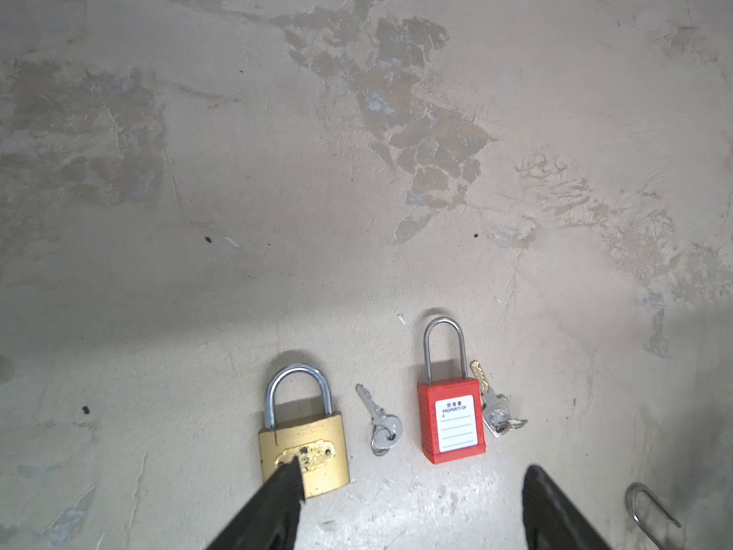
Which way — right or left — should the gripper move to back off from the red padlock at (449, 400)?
left
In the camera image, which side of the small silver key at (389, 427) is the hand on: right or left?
right
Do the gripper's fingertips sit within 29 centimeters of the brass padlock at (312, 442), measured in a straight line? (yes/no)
yes
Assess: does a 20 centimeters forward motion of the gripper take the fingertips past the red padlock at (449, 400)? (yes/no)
yes
